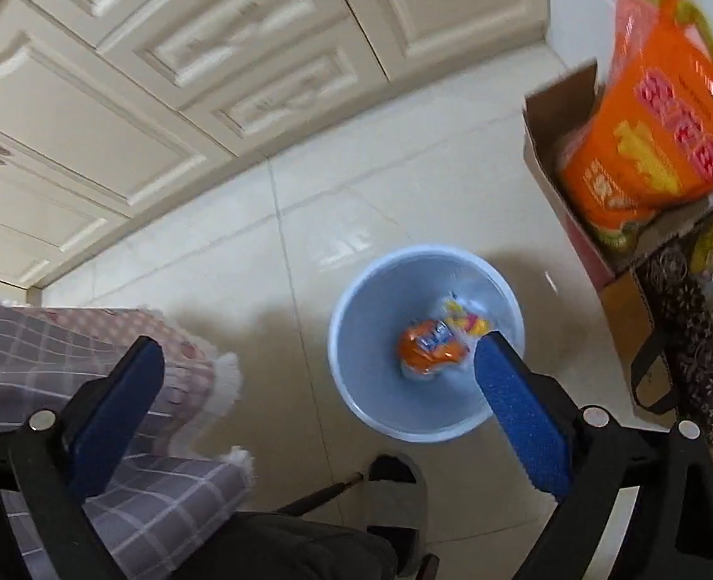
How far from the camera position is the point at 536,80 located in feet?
2.41

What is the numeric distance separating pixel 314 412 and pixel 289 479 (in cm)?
17.3

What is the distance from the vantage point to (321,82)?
0.72 metres

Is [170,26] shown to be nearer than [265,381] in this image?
Yes

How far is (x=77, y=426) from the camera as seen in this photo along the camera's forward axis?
0.07m

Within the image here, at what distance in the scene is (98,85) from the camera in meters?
0.53

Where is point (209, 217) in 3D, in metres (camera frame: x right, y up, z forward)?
(-0.400, 0.192, 0.986)

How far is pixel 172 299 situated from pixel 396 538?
2.681ft

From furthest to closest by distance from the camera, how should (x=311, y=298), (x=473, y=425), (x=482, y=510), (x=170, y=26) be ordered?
(x=311, y=298)
(x=482, y=510)
(x=170, y=26)
(x=473, y=425)

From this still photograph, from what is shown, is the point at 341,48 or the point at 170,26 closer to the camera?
the point at 170,26

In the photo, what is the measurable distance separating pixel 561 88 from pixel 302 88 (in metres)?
0.52

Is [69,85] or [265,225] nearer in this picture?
[69,85]

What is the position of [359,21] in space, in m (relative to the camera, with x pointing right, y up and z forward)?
(0.015, 0.481, 0.581)

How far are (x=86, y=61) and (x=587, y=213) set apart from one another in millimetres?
917

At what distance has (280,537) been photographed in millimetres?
299

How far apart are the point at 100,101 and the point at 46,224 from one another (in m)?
0.56

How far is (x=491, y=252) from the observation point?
0.73m

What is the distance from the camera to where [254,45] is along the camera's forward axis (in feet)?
1.89

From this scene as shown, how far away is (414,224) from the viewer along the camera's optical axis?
2.595ft

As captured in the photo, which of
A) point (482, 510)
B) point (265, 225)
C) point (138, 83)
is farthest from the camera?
point (265, 225)

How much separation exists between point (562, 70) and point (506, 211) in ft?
1.30

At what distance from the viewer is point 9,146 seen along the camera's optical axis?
55.9 centimetres

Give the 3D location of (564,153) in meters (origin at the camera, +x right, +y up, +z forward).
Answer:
(0.391, 0.234, 0.609)
